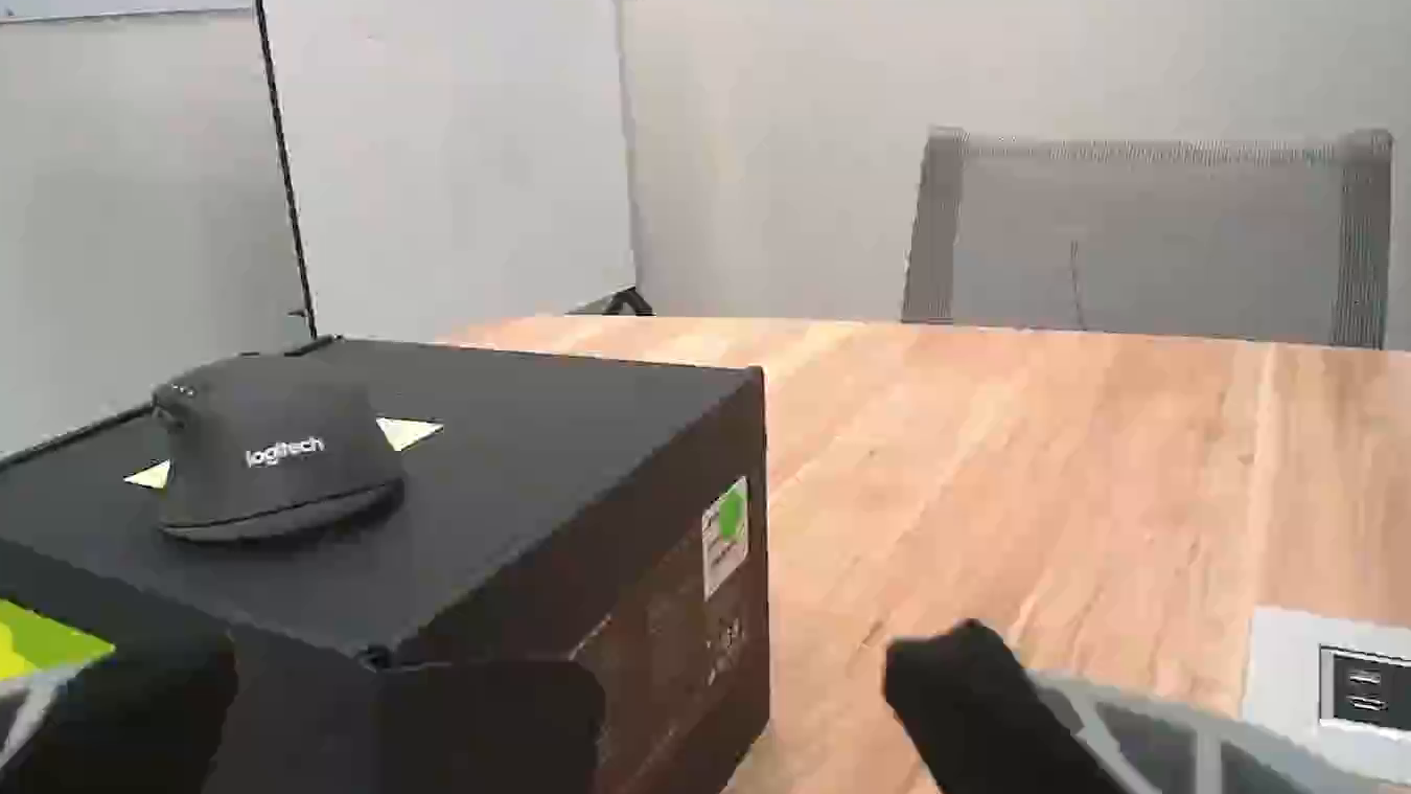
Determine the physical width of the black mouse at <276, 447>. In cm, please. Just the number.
6.0
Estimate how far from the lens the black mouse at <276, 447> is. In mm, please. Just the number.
265
